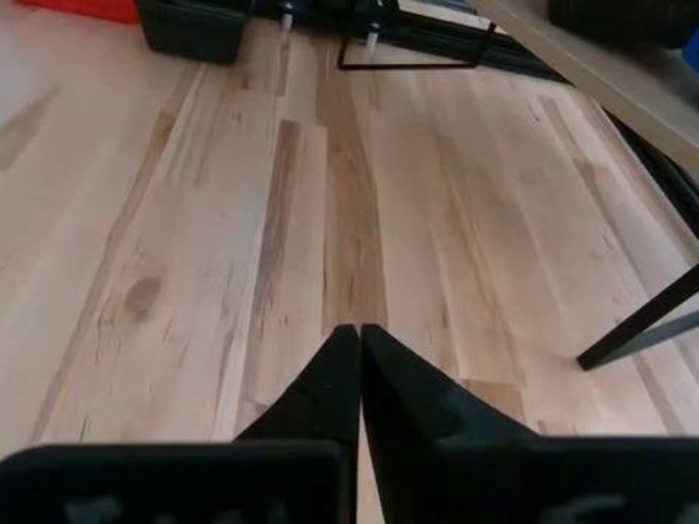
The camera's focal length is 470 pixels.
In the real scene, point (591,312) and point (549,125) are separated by 280 millimeters, point to point.
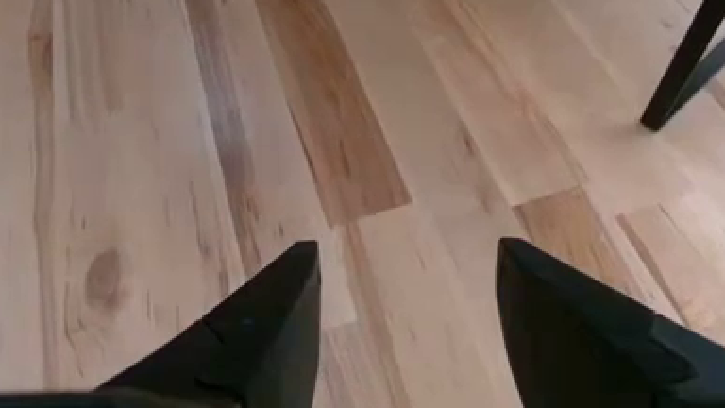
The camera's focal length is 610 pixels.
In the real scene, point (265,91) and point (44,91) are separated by 136 millimeters, point to point.
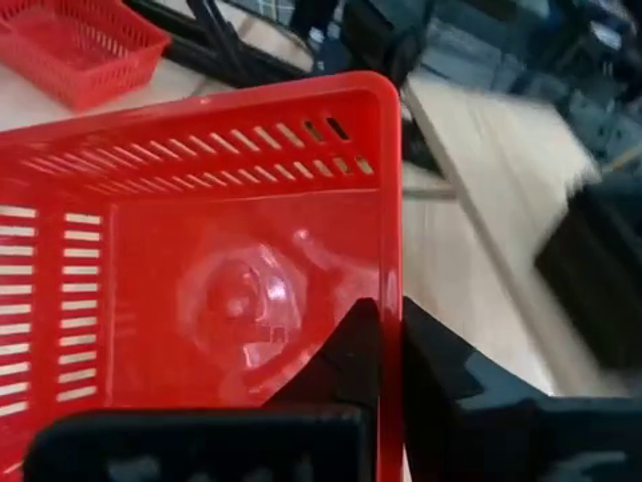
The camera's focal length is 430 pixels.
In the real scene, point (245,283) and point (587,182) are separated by 204 millimeters, point to point.
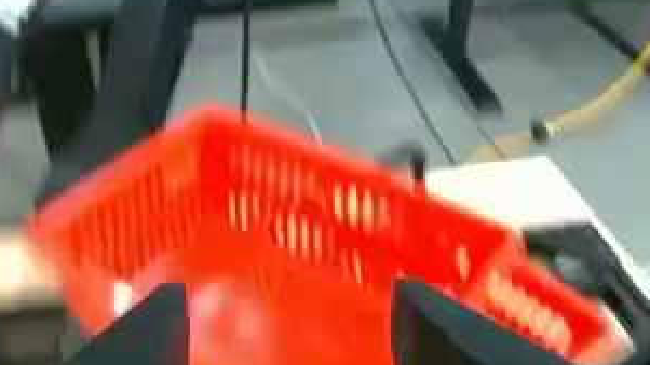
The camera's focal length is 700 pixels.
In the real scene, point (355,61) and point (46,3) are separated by 2224 millimeters, point to point.
